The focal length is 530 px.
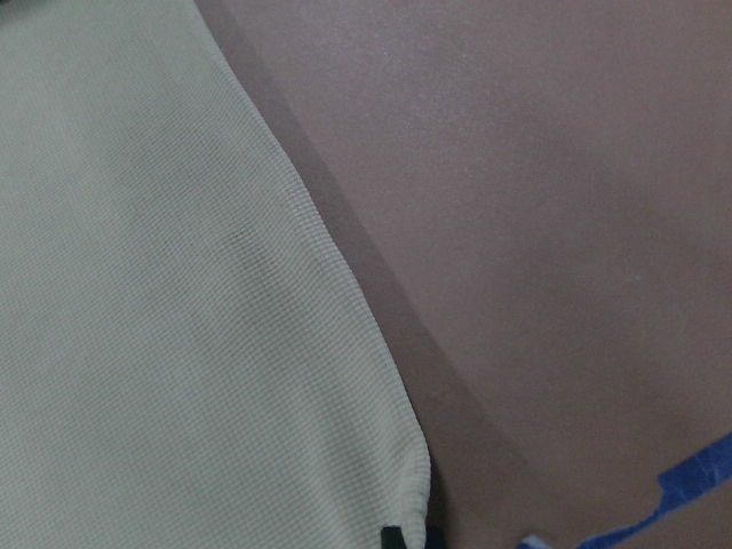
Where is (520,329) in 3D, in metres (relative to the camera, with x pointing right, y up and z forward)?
(0.051, -0.019, 0.174)

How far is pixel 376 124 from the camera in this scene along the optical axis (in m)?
0.205

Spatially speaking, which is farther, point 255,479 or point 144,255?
point 144,255

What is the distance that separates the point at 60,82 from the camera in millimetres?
249

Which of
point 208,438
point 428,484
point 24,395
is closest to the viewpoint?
point 428,484

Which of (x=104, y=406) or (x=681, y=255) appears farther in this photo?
(x=104, y=406)

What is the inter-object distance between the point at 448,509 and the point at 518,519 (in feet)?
0.070

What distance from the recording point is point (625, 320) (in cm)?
16.7

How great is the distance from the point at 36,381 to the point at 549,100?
0.229m

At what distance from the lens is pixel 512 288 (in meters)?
0.178

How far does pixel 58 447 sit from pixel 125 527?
0.043m

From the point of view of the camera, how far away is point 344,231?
197 millimetres

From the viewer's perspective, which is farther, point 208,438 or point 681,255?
point 208,438

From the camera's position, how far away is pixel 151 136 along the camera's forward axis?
22.9 cm

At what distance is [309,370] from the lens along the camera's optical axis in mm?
188

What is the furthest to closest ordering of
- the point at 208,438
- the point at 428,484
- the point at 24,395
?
the point at 24,395 > the point at 208,438 > the point at 428,484

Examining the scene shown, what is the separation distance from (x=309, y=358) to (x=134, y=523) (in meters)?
0.088

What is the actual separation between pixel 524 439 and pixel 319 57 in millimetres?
166

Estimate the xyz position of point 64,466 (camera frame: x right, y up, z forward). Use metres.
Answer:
(-0.117, -0.075, 0.204)

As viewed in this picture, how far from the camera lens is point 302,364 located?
0.621ft

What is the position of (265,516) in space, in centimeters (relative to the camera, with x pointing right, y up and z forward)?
(-3.5, -8.3, 18.0)

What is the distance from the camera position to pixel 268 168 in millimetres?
210

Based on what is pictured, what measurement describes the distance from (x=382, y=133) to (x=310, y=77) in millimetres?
42
